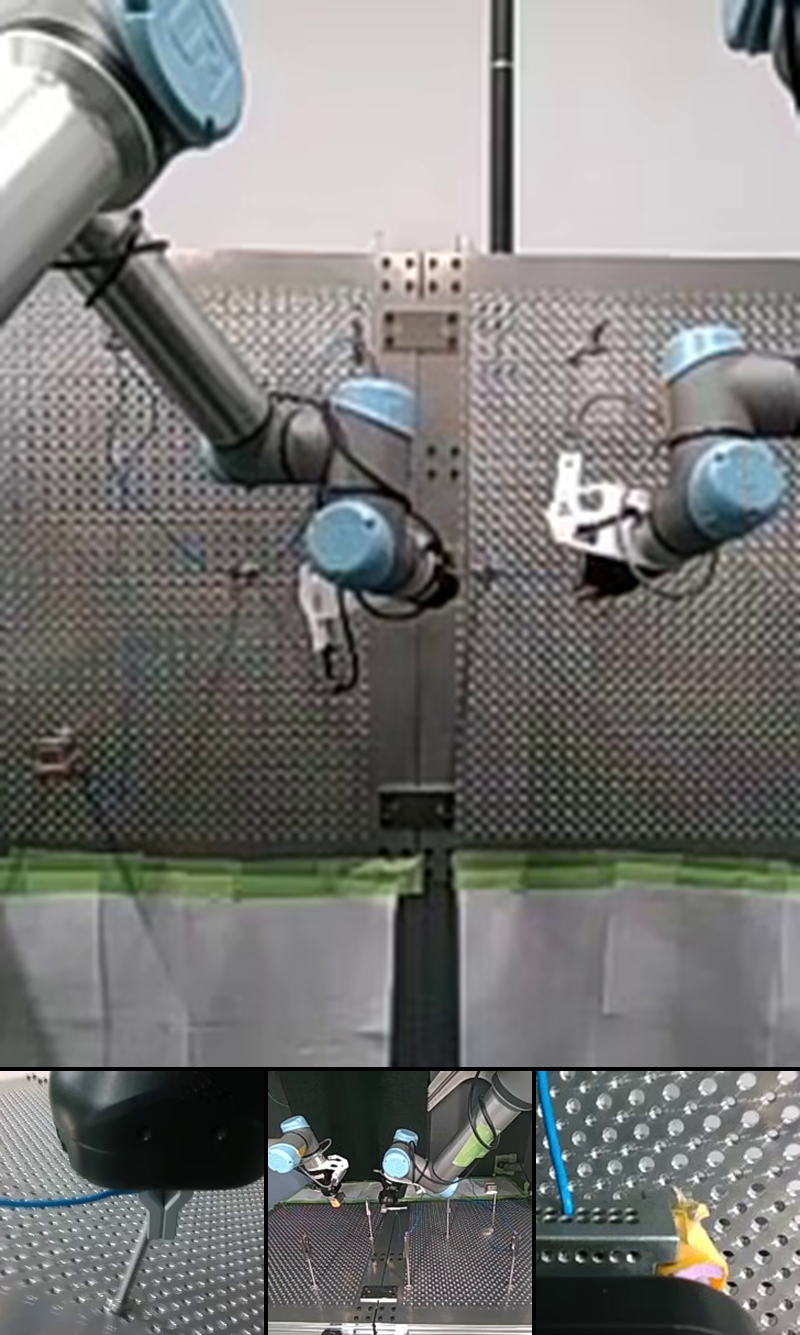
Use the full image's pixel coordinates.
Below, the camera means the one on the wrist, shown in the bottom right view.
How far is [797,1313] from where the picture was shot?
1.036ft

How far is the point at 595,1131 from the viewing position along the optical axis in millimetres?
309

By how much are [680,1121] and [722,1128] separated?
0.02 m

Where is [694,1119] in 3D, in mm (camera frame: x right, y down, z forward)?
(15, -47, 294)

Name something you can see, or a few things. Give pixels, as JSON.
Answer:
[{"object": "blue cable", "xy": [548, 1109]}, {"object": "dark grey connector", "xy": [577, 1253]}]

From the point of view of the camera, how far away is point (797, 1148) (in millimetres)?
288

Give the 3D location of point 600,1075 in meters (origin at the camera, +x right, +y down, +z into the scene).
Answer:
(-0.039, -0.074, 0.298)

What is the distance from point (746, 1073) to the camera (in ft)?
0.92

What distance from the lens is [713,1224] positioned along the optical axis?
310 millimetres

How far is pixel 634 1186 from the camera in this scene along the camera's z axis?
1.030 feet

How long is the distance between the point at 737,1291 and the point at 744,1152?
0.279ft

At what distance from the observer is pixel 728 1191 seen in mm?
303

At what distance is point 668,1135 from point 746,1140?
42mm

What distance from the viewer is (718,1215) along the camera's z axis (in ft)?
1.01
